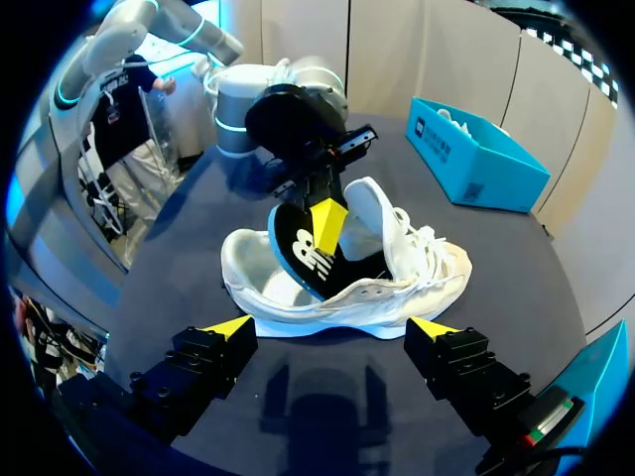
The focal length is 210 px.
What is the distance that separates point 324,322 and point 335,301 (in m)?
0.052

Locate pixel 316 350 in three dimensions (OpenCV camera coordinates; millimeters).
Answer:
(-17, 119, 211)

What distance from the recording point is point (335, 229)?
0.160 m

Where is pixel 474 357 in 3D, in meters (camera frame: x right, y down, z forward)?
(0.058, 0.046, 0.060)

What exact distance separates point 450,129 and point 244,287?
0.464 metres

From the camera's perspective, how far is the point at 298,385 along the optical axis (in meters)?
0.185

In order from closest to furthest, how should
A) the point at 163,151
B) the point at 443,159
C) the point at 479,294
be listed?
the point at 479,294, the point at 443,159, the point at 163,151

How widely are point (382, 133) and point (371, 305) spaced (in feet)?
1.965

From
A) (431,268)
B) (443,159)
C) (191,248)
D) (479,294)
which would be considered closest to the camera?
(431,268)

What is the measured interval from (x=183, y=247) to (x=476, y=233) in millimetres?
535

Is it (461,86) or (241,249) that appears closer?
(241,249)

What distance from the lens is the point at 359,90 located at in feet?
4.097

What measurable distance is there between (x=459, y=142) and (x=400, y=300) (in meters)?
0.344

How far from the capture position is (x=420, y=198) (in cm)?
38.3

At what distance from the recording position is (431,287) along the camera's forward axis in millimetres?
195

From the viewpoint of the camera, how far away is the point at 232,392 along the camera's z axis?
171mm

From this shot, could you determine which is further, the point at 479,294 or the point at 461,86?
the point at 461,86

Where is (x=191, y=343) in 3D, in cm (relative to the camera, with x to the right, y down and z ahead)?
(-5.9, 4.2, 6.6)

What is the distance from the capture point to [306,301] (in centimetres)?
20.7

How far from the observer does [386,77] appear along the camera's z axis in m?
1.177

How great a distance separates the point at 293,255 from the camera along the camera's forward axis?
0.135 m

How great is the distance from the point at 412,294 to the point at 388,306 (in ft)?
0.088

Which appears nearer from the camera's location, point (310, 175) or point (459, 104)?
point (310, 175)
